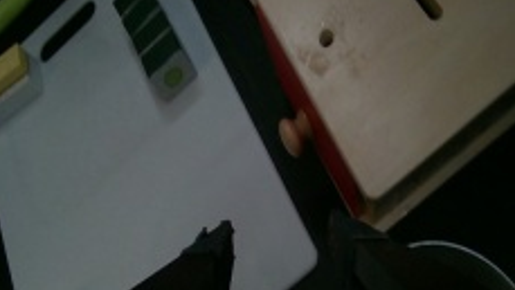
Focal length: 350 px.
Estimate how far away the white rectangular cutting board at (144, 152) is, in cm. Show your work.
Actual size ≈ 26.0 cm
Opposite edges: (1, 225), (242, 104)
Size in pixels = √((242 − 1)² + (225 − 104)²) = 270 px
Depth = focal length × actual size / size in pixels = 350 × 26.0 / 270 = 33.7 cm
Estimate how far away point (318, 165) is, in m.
0.29
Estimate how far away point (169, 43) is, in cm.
30.2
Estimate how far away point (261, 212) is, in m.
0.29
